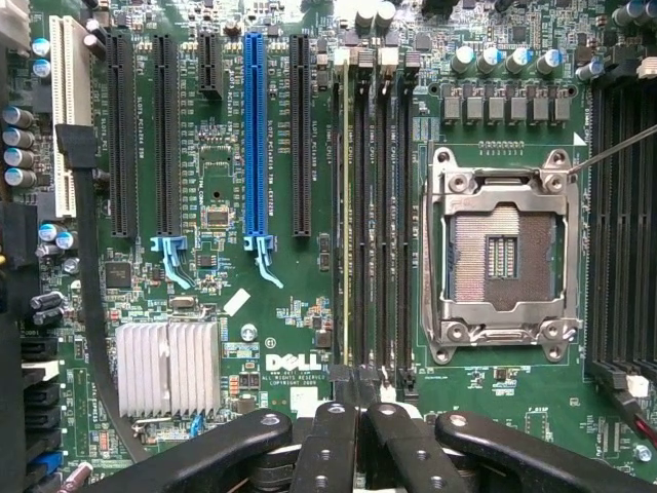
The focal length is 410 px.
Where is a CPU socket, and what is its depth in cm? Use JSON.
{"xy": [500, 228], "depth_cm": 19.1}
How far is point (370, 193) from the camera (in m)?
0.190
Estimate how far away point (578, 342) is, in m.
0.198
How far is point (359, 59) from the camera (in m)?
0.169
